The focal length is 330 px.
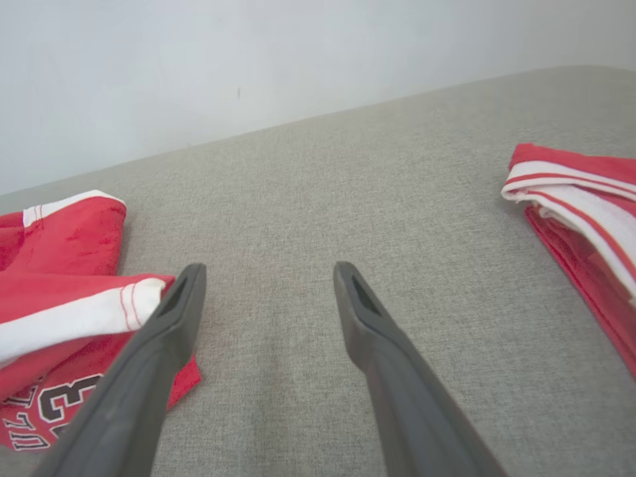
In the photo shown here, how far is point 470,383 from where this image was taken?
5.68 inches

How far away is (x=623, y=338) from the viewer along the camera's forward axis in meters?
0.143

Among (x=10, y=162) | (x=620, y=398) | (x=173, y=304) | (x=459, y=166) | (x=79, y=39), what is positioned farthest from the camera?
(x=10, y=162)

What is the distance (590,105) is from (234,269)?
12.60 inches

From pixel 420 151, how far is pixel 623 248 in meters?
0.150

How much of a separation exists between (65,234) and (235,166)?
0.153 m

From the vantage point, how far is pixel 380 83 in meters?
0.483

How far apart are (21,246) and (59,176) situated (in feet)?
1.443

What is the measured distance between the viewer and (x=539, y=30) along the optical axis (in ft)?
1.459

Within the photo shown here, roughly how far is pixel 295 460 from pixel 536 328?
4.78 inches

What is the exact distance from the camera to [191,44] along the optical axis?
42.8 centimetres

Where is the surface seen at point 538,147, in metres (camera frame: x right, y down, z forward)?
(0.125, -0.052, 0.197)

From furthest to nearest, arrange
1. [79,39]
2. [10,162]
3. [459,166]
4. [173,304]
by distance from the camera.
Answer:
[10,162] → [79,39] → [459,166] → [173,304]

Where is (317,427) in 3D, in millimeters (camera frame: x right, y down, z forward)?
(-1, 82, 141)

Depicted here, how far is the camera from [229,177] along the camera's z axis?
29.0 centimetres

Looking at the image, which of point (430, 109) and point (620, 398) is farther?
point (430, 109)

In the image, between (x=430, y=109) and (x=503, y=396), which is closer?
(x=503, y=396)

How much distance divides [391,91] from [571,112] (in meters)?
0.259

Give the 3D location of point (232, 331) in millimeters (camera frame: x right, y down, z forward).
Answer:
(-47, 51, 175)

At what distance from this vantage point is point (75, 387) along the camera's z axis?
0.134 metres

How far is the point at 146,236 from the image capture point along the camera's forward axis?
24.4 centimetres

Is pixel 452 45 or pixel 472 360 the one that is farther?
pixel 452 45

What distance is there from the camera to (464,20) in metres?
0.434
